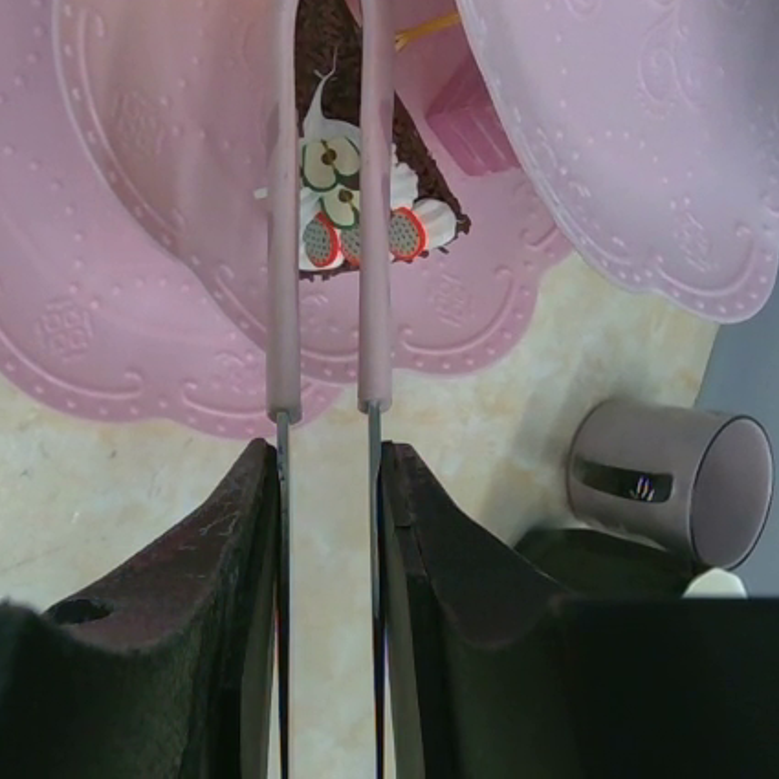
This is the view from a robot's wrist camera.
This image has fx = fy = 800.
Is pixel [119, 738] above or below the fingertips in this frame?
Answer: below
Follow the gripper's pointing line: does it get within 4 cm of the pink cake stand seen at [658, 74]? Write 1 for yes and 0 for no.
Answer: 0
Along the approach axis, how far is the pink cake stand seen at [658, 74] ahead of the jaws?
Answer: 6.7 cm
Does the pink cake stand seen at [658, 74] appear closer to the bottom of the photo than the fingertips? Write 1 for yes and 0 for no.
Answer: 0
